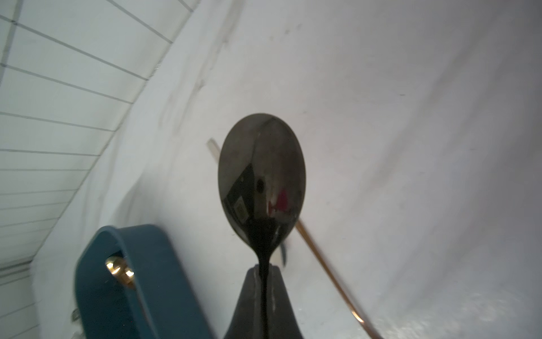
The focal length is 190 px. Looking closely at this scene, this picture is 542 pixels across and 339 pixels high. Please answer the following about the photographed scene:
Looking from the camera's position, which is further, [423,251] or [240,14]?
[240,14]

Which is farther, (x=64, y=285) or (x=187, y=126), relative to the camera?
(x=64, y=285)

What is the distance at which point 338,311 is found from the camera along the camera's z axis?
17.7 cm

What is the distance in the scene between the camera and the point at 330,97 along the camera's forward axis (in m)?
0.18

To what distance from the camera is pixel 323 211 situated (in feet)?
0.60

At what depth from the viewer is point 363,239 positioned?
16.7cm

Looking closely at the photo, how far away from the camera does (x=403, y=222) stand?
0.507 feet

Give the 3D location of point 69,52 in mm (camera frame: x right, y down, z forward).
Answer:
(-265, -149, 259)

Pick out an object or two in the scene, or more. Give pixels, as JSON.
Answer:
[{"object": "teal box wall", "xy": [132, 278]}, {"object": "black spoon", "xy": [261, 176]}]

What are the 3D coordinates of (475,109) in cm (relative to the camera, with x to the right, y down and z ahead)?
(15.3, -4.0, 13.6)

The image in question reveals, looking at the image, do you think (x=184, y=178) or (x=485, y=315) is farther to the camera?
(x=184, y=178)

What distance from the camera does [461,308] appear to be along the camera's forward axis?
13.8cm

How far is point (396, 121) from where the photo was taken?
6.20 inches

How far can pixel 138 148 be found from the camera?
0.32 metres

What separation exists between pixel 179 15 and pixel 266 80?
190 millimetres

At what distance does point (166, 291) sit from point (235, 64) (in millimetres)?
271

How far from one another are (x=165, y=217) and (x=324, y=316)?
24.1cm

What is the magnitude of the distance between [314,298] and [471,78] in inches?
8.31
